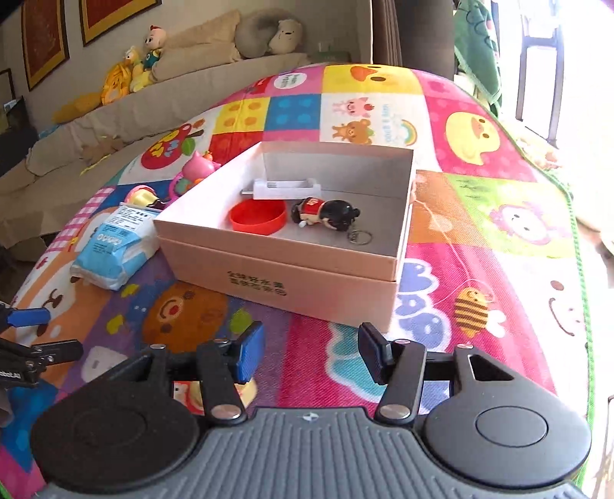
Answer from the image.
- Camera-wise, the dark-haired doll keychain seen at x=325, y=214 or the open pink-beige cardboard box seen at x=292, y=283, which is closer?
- The open pink-beige cardboard box.
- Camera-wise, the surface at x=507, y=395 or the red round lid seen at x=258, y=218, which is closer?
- The surface at x=507, y=395.
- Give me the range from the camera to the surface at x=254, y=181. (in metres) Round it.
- 0.32 metres.
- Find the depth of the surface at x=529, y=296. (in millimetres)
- 210 millimetres.
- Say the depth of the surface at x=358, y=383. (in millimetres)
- 168 millimetres.
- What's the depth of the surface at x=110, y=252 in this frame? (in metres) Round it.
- 0.24 metres.
